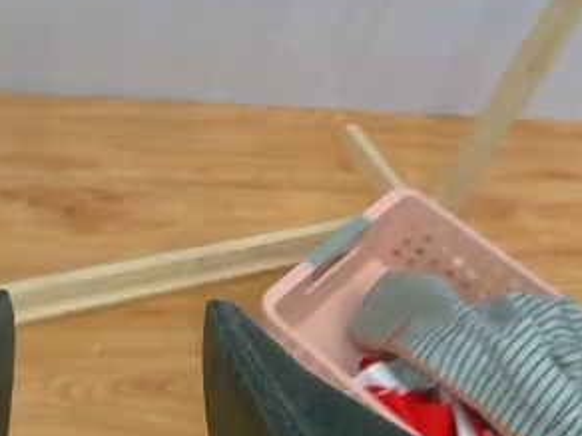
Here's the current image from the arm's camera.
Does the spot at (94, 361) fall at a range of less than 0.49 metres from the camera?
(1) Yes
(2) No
(2)
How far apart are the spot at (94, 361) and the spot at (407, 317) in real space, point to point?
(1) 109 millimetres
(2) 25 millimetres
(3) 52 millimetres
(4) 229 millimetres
(4)
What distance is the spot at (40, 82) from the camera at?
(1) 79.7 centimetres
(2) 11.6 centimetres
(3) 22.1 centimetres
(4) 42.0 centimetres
(1)
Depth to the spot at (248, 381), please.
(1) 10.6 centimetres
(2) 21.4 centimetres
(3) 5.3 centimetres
(1)
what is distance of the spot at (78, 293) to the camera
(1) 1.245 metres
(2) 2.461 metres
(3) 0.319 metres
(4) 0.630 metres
(4)
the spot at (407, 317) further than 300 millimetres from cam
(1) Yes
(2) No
(1)
